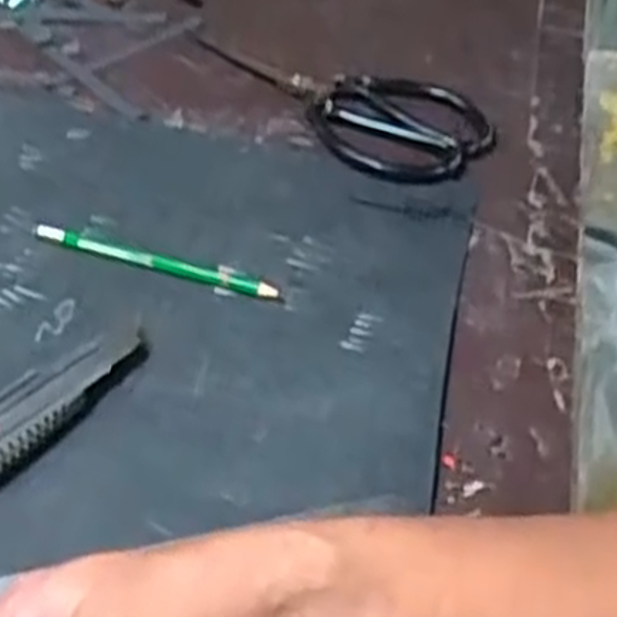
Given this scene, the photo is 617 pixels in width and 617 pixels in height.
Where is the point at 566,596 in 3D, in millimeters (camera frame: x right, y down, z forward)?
(80, 90, 355)

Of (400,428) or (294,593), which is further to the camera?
(400,428)

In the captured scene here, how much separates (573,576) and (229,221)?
1.038 feet

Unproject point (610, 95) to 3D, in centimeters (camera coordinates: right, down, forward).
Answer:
(62.8, -44.4, 232.9)

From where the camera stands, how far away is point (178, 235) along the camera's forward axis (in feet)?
2.002

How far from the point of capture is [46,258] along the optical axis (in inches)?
22.87

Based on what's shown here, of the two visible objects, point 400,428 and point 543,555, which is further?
point 400,428

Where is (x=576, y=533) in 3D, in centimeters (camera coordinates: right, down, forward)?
(8.7, 7.3, 36.8)

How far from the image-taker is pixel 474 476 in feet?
1.651

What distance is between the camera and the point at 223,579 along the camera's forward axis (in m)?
0.349

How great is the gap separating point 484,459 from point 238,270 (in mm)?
159

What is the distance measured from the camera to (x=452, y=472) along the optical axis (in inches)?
19.82

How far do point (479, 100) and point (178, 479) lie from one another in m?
0.402

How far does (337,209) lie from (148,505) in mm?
231

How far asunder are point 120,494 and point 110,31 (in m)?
0.419

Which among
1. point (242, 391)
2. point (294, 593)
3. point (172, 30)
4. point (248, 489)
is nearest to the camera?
point (294, 593)

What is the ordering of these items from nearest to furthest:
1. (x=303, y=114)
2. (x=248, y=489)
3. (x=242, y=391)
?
(x=248, y=489), (x=242, y=391), (x=303, y=114)

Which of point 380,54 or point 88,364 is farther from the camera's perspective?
point 380,54

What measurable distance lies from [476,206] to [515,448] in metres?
0.180

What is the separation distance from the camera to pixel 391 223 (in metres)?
0.634

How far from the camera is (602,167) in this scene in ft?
6.915

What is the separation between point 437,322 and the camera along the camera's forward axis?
0.563m

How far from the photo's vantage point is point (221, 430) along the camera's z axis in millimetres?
507
